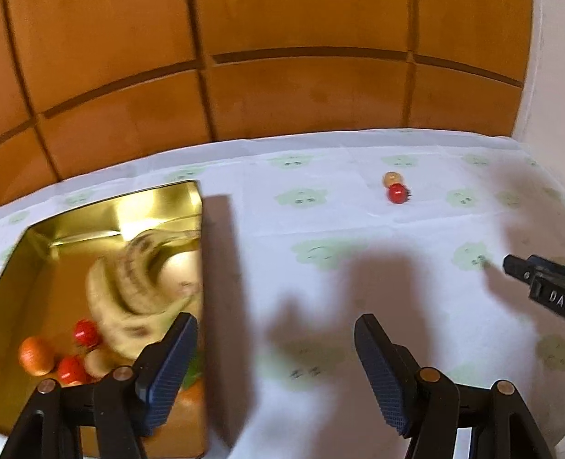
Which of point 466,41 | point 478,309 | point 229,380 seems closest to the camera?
point 229,380

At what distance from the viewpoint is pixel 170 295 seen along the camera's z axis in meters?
0.254

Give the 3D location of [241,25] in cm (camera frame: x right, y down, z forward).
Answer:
(-6.5, -33.7, 37.3)

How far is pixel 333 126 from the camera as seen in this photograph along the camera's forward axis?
522mm

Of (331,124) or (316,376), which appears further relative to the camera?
(331,124)

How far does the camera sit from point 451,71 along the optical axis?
0.450 metres

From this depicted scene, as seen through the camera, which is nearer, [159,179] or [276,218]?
[276,218]

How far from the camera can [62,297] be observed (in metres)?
0.249

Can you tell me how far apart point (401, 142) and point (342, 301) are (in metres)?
0.369

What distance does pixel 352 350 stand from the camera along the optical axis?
0.210m

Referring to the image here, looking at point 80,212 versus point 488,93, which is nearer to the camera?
point 80,212

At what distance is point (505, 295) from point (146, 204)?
0.429 meters

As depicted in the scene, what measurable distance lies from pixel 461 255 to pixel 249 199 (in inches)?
10.79

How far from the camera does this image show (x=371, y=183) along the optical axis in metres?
0.386

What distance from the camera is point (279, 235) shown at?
12.36 inches

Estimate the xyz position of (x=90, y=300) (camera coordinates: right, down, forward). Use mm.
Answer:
(-180, 64, 213)

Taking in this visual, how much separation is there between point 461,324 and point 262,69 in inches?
18.60

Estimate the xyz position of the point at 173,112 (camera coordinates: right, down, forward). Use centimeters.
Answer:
(-19.7, -21.6, 45.7)

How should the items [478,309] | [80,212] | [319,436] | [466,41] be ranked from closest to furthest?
[319,436]
[478,309]
[80,212]
[466,41]

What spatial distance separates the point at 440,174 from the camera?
406 millimetres

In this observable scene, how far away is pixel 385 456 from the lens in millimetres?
139

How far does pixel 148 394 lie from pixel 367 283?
232 millimetres

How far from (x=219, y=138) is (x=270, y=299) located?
371 mm
